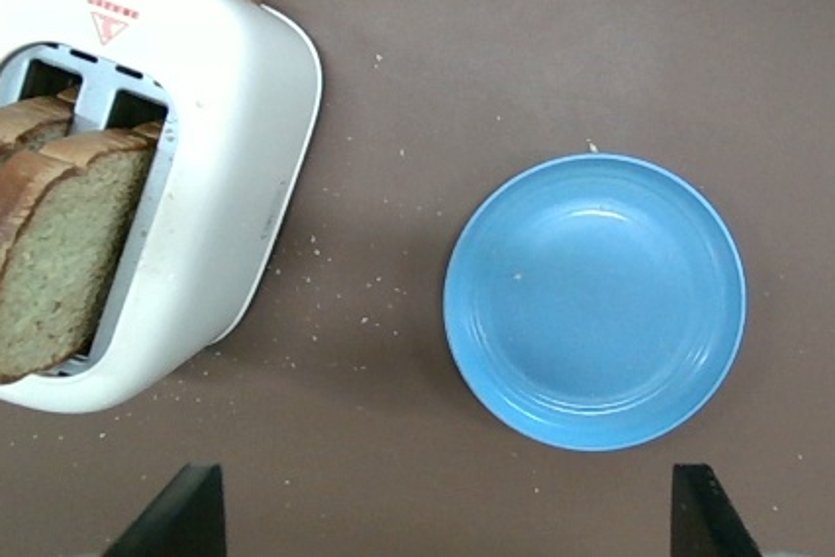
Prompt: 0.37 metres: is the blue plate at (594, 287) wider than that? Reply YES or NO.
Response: NO.

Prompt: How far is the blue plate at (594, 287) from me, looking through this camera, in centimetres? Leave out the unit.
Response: 51.4

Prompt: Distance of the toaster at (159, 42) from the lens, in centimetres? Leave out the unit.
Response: 34.2

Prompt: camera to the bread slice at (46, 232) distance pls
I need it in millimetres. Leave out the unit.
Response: 298

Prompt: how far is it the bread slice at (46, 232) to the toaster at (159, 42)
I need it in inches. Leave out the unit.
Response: 3.9

